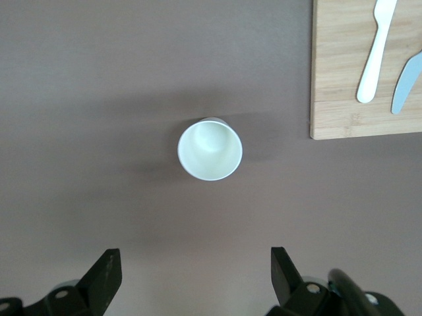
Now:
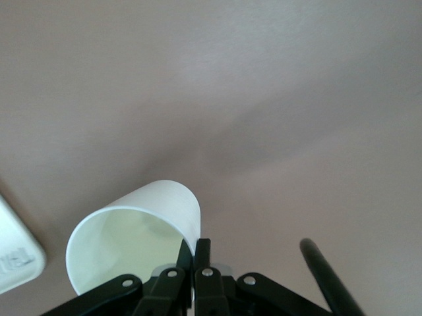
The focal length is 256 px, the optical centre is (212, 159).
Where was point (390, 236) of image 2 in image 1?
[219, 238]
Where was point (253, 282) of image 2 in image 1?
on the gripper
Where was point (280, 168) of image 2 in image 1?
[150, 151]
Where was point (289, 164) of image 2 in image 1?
[158, 151]
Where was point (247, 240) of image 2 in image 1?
[109, 196]
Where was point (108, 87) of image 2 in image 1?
[34, 31]
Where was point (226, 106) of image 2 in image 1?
[123, 86]
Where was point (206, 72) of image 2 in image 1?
[115, 54]
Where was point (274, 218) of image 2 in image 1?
[135, 187]
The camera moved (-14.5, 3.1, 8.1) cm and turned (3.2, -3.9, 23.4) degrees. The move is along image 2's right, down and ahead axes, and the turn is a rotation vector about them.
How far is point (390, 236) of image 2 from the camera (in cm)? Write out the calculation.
Same point in image 1: (219, 238)
Lens distortion: small
Corrected for the turn = (219, 238) rotated by (-3.2, 3.9, -23.4) degrees = (271, 241)
Disparity in x = 271 − 390 = -119 px
Pixels from centre = 271 − 212 = 59 px
Depth = (focal length × move right − pixels from centre × move ahead) ÷ disparity = (256 × (-14.5) − 59 × 8.1) ÷ (-119) = (-3712 − 477.9) ÷ (-119) = -4189.9 ÷ (-119) = 35.2 cm
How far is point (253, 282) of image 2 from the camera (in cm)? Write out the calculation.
Same point in image 1: it moves with the camera, so can't triangulate
Depth ≈ 10.6 cm
